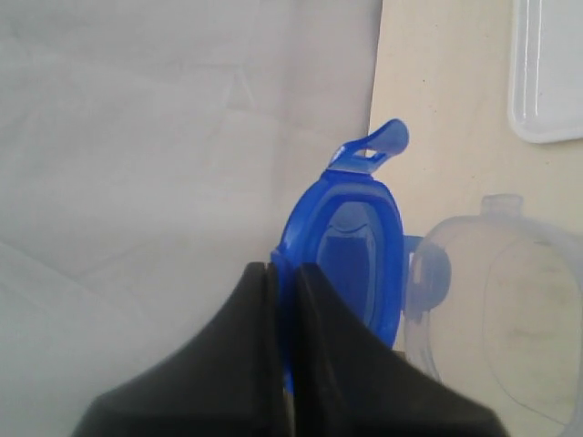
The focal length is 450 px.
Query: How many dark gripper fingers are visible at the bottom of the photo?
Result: Two dark gripper fingers are visible.
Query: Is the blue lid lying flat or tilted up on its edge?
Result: Tilted up on its edge
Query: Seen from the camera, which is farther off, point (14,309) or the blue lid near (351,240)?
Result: Point (14,309).
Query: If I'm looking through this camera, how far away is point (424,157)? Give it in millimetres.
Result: Roughly 447 millimetres.
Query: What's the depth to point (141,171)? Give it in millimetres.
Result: Roughly 449 millimetres.
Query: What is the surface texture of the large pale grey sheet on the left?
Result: Lightly creased and wrinkled
